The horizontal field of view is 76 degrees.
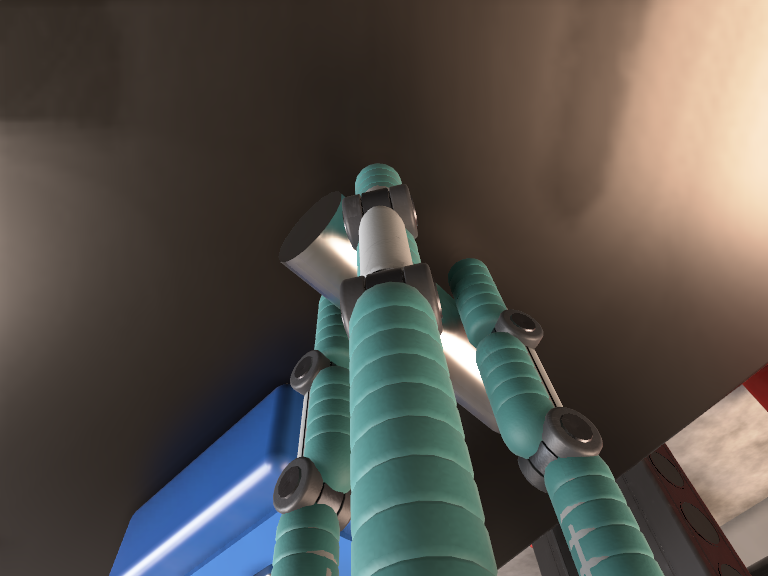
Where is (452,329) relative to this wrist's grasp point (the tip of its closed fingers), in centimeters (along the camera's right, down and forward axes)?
(1.9, 1.9, 0.1)

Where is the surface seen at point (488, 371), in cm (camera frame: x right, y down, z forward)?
(3.0, 2.4, 14.4)

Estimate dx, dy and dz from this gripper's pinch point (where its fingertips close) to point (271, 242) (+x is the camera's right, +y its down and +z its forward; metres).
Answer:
(-0.054, -0.015, 0.040)

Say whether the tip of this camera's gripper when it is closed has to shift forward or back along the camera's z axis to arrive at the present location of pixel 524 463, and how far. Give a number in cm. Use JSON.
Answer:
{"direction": "back", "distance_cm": 4.7}

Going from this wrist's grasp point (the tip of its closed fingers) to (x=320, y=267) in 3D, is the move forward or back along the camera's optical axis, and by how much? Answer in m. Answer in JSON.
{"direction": "back", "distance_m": 0.022}

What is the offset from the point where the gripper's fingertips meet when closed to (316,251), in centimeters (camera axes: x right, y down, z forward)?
(-2.6, -0.7, -2.6)

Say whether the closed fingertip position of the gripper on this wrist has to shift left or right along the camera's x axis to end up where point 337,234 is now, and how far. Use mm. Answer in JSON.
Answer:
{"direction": "left", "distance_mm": 19}

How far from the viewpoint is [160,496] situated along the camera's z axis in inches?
11.48

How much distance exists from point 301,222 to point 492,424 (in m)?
0.113

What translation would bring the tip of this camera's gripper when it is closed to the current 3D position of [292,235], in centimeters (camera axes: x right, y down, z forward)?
(-3.6, -1.3, -0.7)

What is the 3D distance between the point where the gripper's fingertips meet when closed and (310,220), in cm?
3.6

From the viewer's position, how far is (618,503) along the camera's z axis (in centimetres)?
10.9

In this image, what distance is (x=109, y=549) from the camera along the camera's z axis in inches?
13.43

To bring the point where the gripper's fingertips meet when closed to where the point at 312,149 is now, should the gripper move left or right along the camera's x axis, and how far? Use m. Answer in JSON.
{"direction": "left", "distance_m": 0.033}

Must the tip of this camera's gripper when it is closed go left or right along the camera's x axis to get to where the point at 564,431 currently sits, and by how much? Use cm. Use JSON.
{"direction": "right", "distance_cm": 3.9}

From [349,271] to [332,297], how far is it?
1.3 centimetres

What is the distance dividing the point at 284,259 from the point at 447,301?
6.0 cm

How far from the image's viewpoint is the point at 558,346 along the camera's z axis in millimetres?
261

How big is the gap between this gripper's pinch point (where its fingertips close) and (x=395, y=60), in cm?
7.8

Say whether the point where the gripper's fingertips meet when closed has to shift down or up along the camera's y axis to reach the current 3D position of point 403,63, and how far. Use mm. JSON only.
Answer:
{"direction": "up", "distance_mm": 77}
